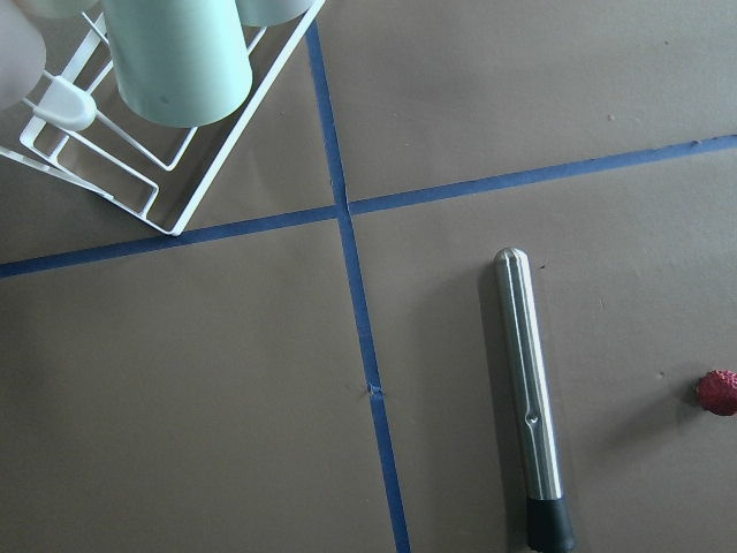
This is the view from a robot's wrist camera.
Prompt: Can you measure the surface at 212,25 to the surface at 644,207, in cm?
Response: 31.4 cm

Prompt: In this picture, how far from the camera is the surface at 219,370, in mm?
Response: 385 mm

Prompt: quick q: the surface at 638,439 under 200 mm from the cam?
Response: no

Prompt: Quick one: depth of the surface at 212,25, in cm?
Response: 26.2 cm

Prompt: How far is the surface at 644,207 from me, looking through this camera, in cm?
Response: 39.0 cm

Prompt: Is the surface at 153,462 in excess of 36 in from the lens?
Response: no

